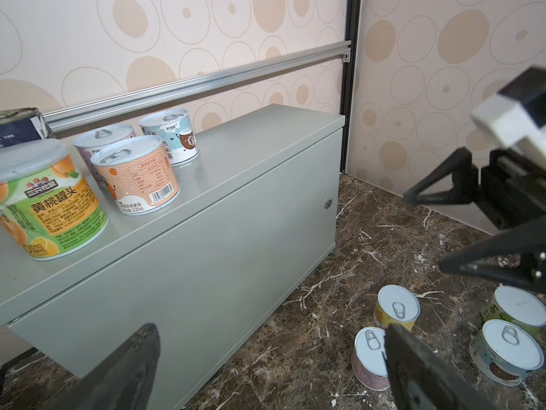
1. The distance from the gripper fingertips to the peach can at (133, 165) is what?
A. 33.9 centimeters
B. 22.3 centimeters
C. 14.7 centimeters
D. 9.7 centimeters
B
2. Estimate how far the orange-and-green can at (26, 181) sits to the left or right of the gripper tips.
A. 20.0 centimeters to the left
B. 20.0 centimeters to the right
A
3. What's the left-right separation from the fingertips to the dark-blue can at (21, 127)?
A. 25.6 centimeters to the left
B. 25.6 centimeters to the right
A
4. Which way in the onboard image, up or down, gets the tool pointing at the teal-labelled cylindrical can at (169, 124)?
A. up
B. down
A
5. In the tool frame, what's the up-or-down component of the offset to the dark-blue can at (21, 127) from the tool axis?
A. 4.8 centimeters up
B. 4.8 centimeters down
A
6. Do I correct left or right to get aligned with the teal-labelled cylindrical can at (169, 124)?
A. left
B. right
A
